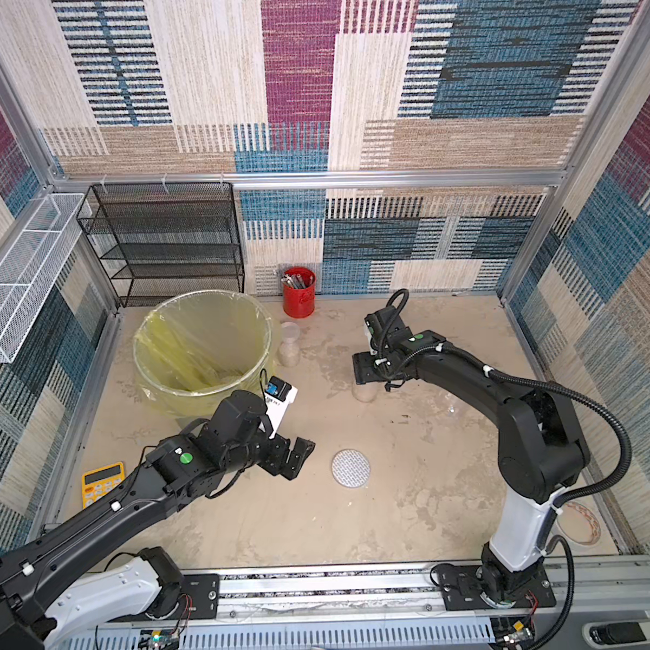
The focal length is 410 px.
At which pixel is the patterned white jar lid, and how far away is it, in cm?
(350, 468), 89.3 cm
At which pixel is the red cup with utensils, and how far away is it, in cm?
(298, 283), 105.8 cm
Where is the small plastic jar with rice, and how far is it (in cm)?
(288, 353), 104.2 cm
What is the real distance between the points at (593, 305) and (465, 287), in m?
0.39
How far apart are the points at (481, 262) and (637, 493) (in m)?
0.66
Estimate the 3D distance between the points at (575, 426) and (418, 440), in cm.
45.3
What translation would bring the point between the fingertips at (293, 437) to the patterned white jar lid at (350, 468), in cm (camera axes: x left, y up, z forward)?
-12.4, -10.0, 13.5
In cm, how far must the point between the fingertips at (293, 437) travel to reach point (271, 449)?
10.5
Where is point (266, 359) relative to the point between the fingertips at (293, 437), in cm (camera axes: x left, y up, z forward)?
4.9, 14.3, -0.6
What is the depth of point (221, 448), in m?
0.56
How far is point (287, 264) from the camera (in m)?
1.18
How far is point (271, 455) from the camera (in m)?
0.66
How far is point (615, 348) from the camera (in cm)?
85.5
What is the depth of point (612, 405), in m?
0.87
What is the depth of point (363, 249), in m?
1.15
